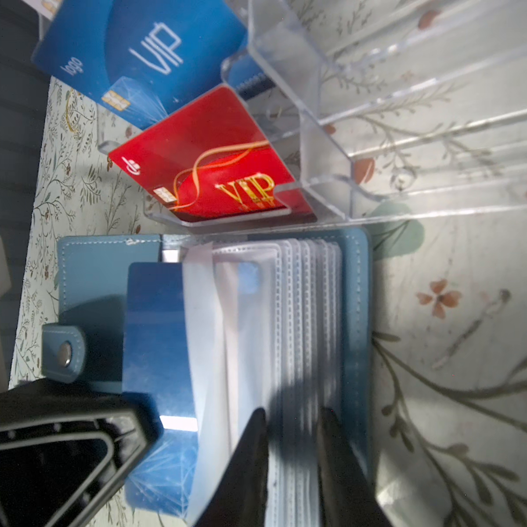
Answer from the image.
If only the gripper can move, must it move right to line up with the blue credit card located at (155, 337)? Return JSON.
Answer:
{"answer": false}
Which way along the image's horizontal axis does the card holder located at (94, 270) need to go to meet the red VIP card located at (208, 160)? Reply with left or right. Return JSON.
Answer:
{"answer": "right"}
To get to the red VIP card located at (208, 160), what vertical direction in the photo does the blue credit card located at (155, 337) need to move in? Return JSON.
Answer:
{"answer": "up"}
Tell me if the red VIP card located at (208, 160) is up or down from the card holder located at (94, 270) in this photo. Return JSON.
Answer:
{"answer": "up"}
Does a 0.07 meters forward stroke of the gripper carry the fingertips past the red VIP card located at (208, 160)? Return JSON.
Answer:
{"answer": true}
